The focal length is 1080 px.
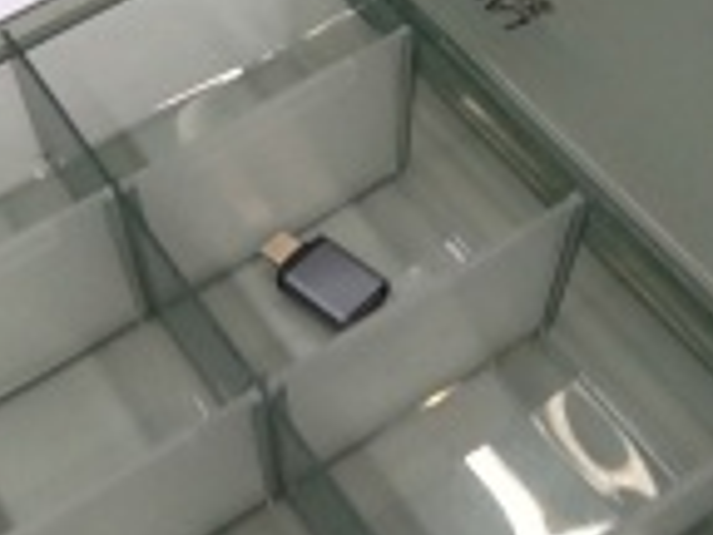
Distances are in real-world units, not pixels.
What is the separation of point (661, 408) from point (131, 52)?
13.0 cm

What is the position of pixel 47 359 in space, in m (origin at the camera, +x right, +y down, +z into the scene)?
(-0.062, 0.018, 0.209)

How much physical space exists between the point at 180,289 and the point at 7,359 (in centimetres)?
4.2

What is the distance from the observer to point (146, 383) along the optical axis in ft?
0.695

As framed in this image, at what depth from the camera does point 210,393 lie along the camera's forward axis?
0.210 metres

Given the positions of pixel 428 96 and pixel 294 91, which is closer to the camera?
pixel 294 91

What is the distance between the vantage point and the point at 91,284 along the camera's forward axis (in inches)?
7.93

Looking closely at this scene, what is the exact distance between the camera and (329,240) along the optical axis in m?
0.232

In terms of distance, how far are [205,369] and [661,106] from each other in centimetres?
11.6

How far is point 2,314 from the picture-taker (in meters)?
0.191

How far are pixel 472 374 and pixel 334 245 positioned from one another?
39 millimetres

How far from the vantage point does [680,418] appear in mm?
208

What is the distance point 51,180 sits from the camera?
240 millimetres

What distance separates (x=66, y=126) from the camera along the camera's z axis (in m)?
0.198

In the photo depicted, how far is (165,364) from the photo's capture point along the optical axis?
0.703ft

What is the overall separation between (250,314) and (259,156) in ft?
0.112

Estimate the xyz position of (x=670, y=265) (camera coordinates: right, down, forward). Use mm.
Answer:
(50, 0, 181)

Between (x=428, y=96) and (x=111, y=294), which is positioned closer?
(x=111, y=294)

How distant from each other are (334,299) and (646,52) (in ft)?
0.314

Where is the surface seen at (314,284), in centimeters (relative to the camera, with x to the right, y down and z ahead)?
(-0.9, 0.4, 21.8)
